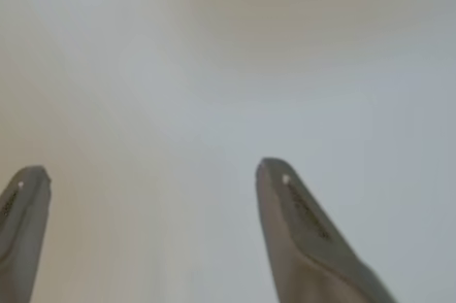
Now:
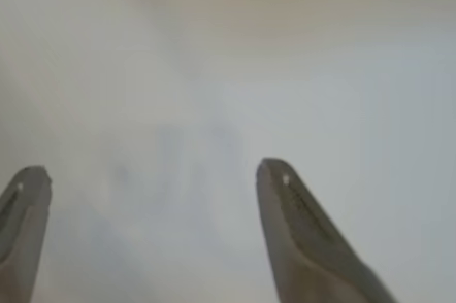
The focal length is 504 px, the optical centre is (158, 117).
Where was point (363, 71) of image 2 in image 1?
[316, 172]
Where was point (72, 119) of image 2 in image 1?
[140, 208]
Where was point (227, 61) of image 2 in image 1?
[235, 168]
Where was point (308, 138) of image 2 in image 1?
hidden
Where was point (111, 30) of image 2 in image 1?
[168, 152]
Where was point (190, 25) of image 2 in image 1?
[213, 148]
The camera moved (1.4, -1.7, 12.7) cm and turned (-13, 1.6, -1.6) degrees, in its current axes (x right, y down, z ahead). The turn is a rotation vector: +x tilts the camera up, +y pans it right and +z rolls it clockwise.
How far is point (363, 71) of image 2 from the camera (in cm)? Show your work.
Match in image 1: (316, 172)
Lens distortion: small
Corrected for the turn = (316, 172) rotated by (13, -1.6, 1.6) degrees = (301, 61)
Disparity in x = 301 − 363 = -62 px
Pixels from centre = 301 − 158 = 143 px
Depth = (focal length × move right − pixels from centre × move ahead) / disparity = (504 × 1.4 − 143 × 12.7) / (-62) = (705.6 − 1816.1) / (-62) = -1110.5 / (-62) = 17.9 cm
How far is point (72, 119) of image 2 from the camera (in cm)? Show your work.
Match in image 1: (140, 208)
Lens distortion: small
Corrected for the turn = (140, 208) rotated by (13, -1.6, 1.6) degrees = (125, 92)
Disparity in x = 125 − 72 = 53 px
Pixels from centre = 125 − 158 = -33 px
Depth = (focal length × move right − pixels from centre × move ahead) / disparity = (504 × 1.4 − (-33) × 12.7) / 53 = (705.6 − (-419.1)) / 53 = 1124.7 / 53 = 21.2 cm
